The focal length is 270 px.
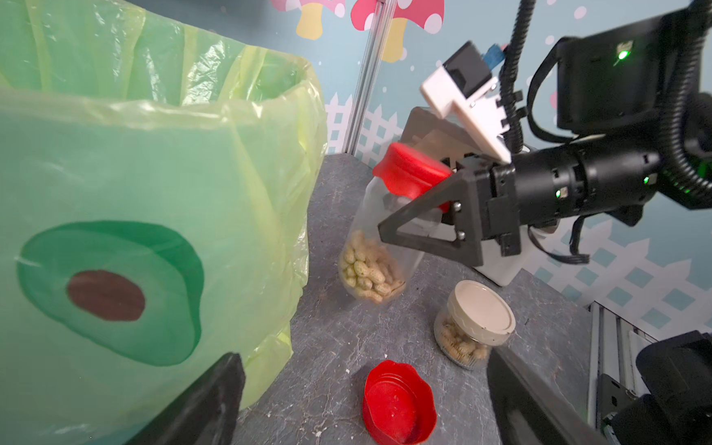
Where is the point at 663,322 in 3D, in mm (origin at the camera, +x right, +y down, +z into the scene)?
(576, 175, 501)

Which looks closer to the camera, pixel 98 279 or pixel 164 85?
pixel 98 279

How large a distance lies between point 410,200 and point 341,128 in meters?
0.682

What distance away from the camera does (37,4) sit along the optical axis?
0.179m

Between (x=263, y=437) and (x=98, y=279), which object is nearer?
(x=98, y=279)

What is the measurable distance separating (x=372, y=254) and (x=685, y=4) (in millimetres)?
626

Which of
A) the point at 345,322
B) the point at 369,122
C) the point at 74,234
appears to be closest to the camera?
the point at 74,234

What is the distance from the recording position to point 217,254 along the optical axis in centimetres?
9.3

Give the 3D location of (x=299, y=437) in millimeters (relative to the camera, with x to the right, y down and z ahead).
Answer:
(-50, 179, 249)

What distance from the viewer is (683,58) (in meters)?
0.138

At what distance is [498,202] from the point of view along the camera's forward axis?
0.181 m

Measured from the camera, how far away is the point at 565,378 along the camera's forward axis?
38.7 centimetres

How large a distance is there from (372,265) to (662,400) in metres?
0.318

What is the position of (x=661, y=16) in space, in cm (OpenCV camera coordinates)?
(16.3, -10.3, 13.8)

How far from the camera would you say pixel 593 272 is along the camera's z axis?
55.4 cm

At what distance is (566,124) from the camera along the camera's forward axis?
179mm

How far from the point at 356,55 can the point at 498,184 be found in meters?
0.709

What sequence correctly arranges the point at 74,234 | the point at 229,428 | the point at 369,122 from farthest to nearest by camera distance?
the point at 369,122 > the point at 229,428 > the point at 74,234

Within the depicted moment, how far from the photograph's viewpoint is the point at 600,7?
1.518ft

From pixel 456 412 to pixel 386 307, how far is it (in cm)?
14.0

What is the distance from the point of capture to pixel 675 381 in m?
0.265

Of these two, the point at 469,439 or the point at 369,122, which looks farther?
the point at 369,122

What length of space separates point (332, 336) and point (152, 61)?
0.306 metres
